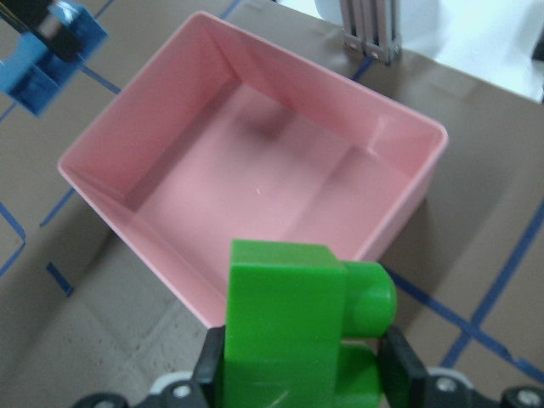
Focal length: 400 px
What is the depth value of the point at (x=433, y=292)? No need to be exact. Around 368 mm
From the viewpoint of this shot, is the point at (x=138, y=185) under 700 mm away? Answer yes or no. Yes
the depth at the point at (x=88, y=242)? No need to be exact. Around 505 mm
